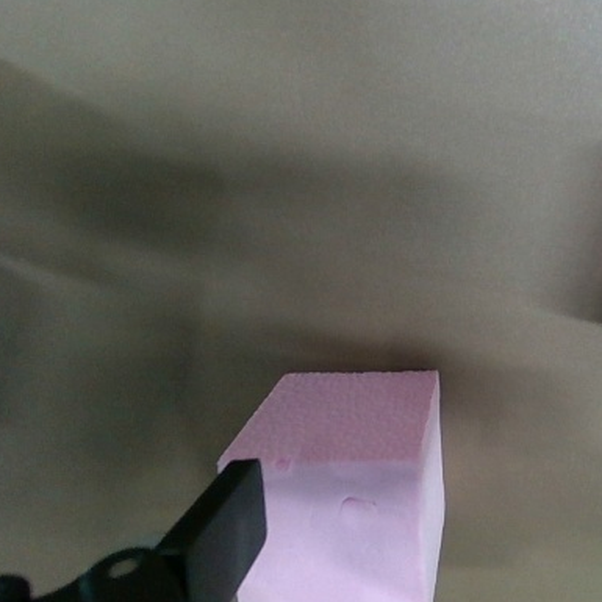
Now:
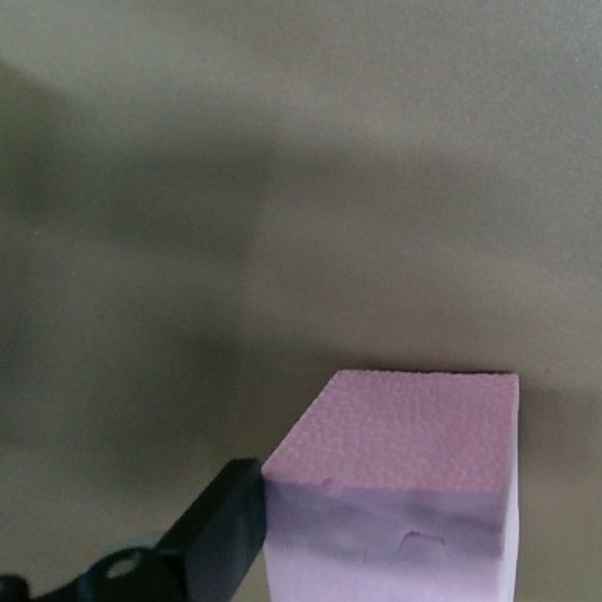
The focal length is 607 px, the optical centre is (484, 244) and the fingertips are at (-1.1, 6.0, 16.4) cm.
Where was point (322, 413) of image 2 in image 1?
[272, 409]
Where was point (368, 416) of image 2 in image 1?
[311, 410]
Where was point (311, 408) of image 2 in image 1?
[263, 406]
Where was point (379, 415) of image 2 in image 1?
[320, 408]
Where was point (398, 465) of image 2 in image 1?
[337, 446]
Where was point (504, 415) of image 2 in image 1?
[424, 403]
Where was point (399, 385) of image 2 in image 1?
[337, 383]
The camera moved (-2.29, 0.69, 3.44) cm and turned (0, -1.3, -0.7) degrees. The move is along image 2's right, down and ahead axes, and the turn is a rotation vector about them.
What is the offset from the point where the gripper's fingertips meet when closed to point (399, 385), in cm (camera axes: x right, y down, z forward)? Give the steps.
Match in image 1: (337, 383)
Lens distortion: small
Corrected for the turn = (337, 383) rotated by (0, 1.3, 0.7) degrees = (350, 381)
Shift in x = 350 - 399 = -49 px
Pixels from centre = 350 - 484 = -134 px
Depth = (focal length * move right - pixels from centre * move ahead) / shift = (607 * (-2.29) - (-134) * 3.44) / (-49) = (-1390.03 - (-460.96)) / (-49) = -929.07 / (-49) = 19.0 cm
Right of the camera = (x - centre x) * depth / focal length = (399 - 484) * 19.0 / 607 = -2.7 cm
Down from the camera = (y - centre y) * depth / focal length = (385 - 244) * 19.0 / 607 = 4.4 cm
From the fingertips = (right, down, depth) - fingertips = (-2.7, 4.4, 19.0) - (-1.1, 6.0, 16.4) = (-1.6, -1.6, 2.6) cm
Between the fingers? no
